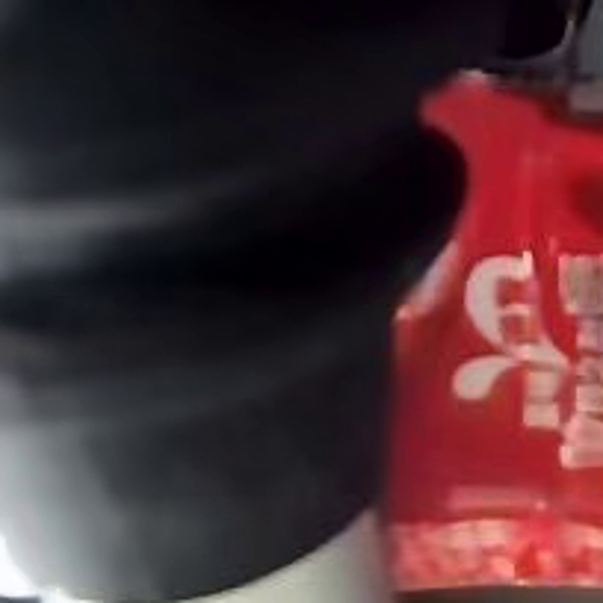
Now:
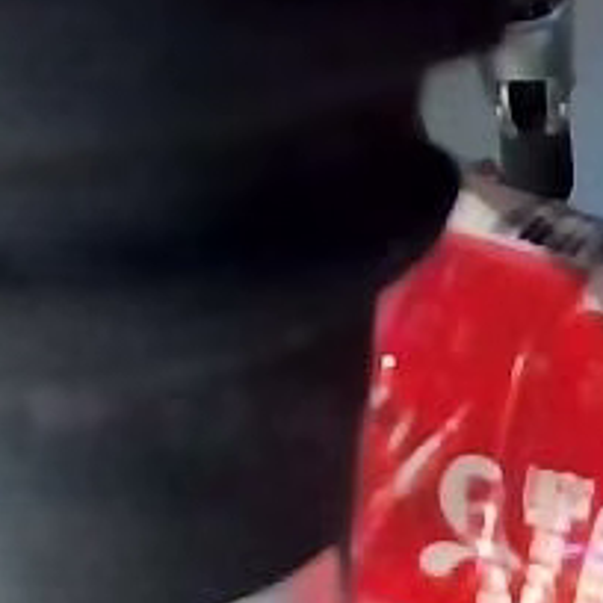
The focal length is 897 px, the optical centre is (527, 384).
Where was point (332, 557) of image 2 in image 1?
on the gripper
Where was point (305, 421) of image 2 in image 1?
on the gripper
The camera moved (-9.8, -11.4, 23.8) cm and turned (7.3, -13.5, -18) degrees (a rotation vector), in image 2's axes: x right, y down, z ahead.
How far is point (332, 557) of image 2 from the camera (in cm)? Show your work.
Match in image 1: it moves with the camera, so can't triangulate
Depth by eye ≈ 7.5 cm
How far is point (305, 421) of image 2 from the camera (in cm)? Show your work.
Match in image 1: it moves with the camera, so can't triangulate
Depth by eye ≈ 6.5 cm
